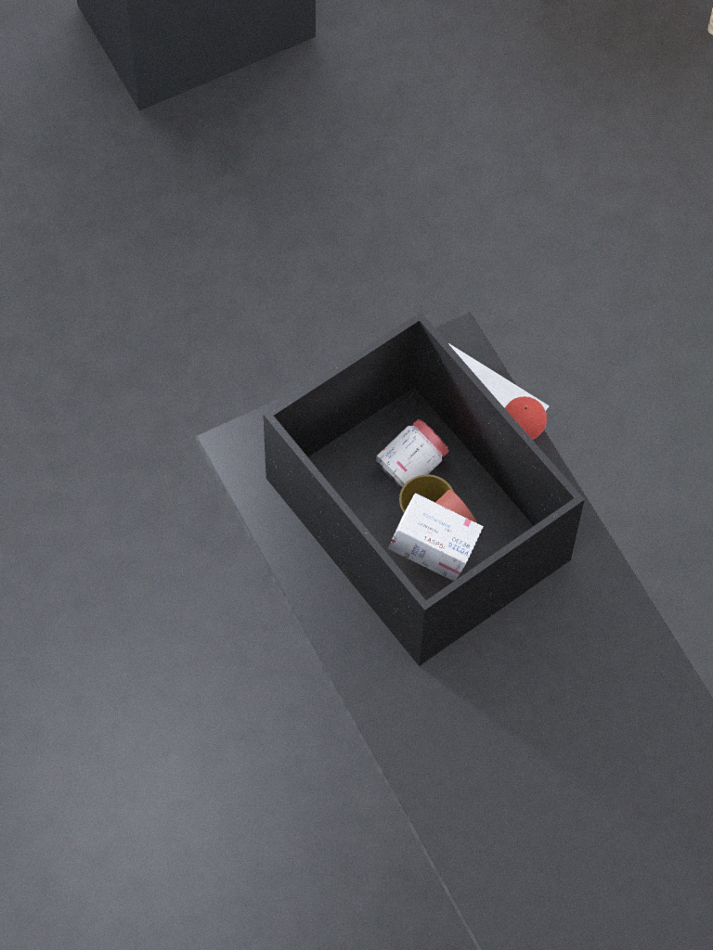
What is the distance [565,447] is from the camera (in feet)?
15.90

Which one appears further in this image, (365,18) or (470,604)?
(365,18)

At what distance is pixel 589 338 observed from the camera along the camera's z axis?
4.96 metres

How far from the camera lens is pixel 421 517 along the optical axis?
3.61 m

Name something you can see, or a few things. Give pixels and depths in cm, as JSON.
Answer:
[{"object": "box", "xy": [435, 537], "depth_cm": 359.7}]

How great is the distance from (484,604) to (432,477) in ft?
0.73

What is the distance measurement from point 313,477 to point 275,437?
3.92 inches

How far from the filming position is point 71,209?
5.08 meters

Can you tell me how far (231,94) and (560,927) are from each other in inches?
90.28

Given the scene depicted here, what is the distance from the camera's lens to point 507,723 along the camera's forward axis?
3.69 m

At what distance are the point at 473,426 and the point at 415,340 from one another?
6.43 inches

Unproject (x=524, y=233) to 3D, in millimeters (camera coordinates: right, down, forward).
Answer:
(349, -504, 5067)

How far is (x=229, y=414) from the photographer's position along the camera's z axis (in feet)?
15.98

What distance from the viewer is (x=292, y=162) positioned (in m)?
5.14

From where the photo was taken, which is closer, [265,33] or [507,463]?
[507,463]

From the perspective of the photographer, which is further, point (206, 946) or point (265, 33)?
point (265, 33)

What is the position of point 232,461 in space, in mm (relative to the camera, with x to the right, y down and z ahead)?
(-198, -21, 3881)

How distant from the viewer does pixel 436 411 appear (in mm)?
3915
